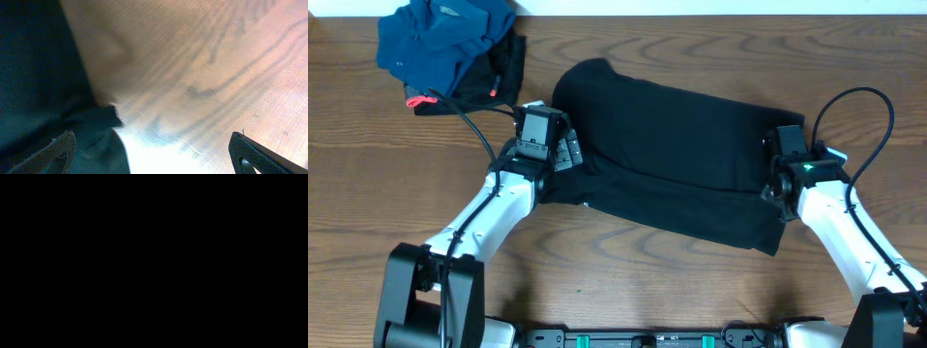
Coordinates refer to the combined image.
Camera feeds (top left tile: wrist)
The gap between the jaw tips and the clothes located at <33, 72> is about 130 mm.
